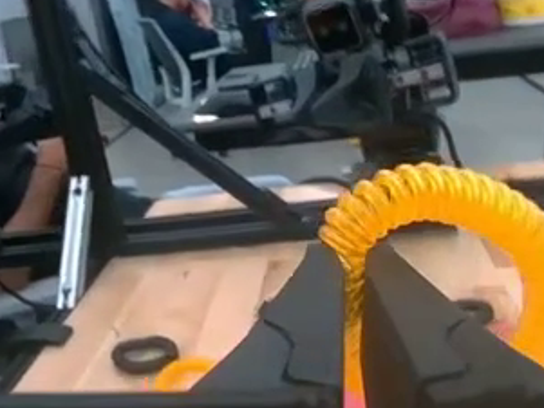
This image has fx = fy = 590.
Which one is closer up, the surface at (161, 289) or the surface at (208, 118)? -> the surface at (161, 289)
Estimate the camera's range to the surface at (351, 271). [mm] Roughly is fine. Say it as you would aloud. -> ninety-five millimetres
Who's closer to the camera, the orange spring keychain @ (454, 244) or the surface at (15, 136)? -> the orange spring keychain @ (454, 244)
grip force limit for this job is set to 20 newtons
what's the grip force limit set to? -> 20 newtons
Who's closer to the camera, the surface at (272, 237) or the surface at (492, 259)? -> the surface at (492, 259)
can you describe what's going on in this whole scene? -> a black two-finger gripper is working over a light wooden tabletop with a coiled orange loop between its fingers. a few black and orange rings lie on the table, and there's a dark metal frame around it. behind that you can see more robot-looking equipment, an office chair and people partly in view.
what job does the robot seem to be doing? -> picking up coiled rings from a table
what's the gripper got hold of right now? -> an orange coiled loop
